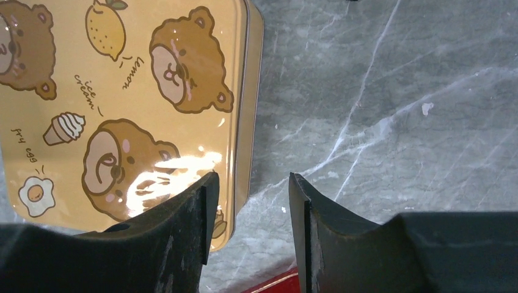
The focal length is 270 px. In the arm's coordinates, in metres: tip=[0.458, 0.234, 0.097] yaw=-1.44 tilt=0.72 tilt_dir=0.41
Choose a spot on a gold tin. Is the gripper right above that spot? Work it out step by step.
Gold tin: at (130, 72)
Where the gripper would land: (280, 149)
Gap right in the image ≈ -0.085 m
Gap up in the image ≈ 0.061 m
Image right, in the arm's axes = (cos(yaw), sin(yaw)) = (cos(-1.44), sin(-1.44)) = (0.130, -0.991)
Image up, in the arm's axes = (-sin(yaw), cos(yaw)) = (0.991, 0.130)
Move = gap right * image right + gap up * image up = -0.085 * (0.130, -0.991) + 0.061 * (0.991, 0.130) = (0.049, 0.092) m
Target = tip + move = (0.458, 0.234) + (0.049, 0.092) = (0.507, 0.326) m
Distance to move = sqrt(0.049^2 + 0.092^2) = 0.104 m
Lined up (within 0.02 m)? 0.104 >= 0.02, so no
